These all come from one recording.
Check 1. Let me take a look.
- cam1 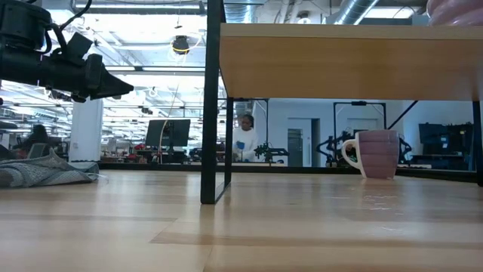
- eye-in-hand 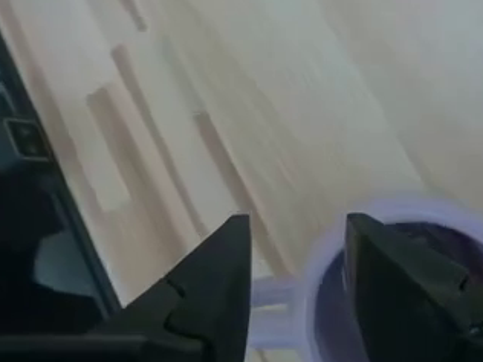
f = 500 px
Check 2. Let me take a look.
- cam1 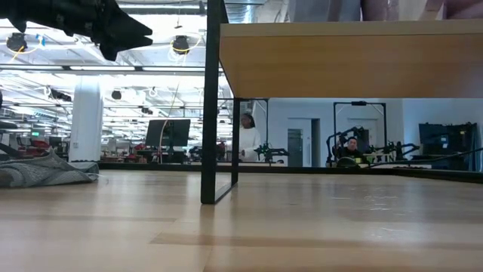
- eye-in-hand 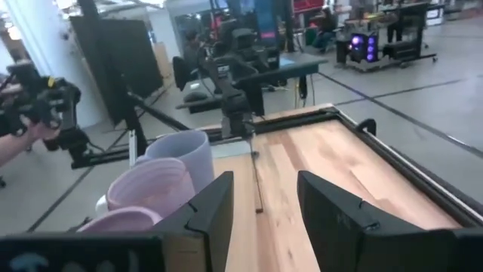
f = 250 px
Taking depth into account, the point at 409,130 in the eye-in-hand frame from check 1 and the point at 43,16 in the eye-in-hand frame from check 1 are forty centimetres apart.
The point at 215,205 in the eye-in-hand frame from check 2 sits seven centimetres from the camera.
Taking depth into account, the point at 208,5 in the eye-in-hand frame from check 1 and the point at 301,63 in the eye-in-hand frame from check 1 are seven centimetres apart.
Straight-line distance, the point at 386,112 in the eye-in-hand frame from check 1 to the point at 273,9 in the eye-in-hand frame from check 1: nine centimetres.
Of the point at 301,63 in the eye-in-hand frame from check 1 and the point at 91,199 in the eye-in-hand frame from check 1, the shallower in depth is the point at 301,63 in the eye-in-hand frame from check 1.
